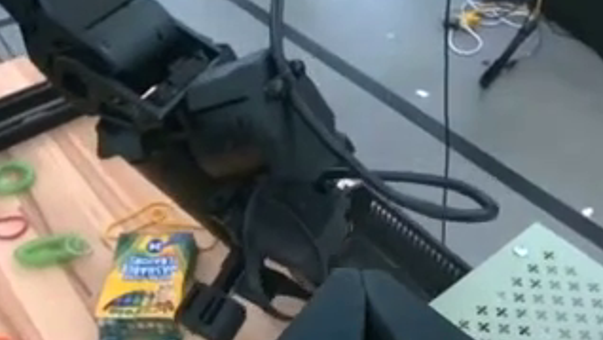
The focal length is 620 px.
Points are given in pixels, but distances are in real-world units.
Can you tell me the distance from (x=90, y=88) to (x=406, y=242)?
33.0 centimetres

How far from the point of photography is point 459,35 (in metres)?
2.545

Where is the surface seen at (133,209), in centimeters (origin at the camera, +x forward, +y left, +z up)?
(63.7, 17.3, -4.2)

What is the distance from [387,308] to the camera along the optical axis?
8.6 centimetres

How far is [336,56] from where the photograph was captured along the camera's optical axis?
2.449m

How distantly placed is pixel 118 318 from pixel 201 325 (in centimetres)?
12.5

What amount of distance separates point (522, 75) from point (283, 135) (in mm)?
2176

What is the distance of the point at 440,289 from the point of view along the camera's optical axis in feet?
1.792

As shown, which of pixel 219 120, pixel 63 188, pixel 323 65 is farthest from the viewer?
pixel 323 65

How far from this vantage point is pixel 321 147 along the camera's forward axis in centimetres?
34.9

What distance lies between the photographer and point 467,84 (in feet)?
7.446

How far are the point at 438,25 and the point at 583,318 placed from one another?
2408 millimetres

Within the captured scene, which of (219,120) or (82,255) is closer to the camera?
(219,120)

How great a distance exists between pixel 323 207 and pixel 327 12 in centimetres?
246.6

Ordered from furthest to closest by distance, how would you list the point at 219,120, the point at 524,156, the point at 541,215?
the point at 524,156 > the point at 541,215 > the point at 219,120

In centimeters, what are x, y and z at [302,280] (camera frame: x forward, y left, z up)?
(40.5, -0.1, -7.3)

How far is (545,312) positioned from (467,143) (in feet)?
5.624

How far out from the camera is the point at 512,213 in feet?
5.783

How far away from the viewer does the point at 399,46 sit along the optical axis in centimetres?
249.0

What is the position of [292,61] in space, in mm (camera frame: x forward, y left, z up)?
(345, 5, 60)

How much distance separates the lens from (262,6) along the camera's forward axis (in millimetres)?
2797

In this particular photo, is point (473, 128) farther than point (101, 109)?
Yes
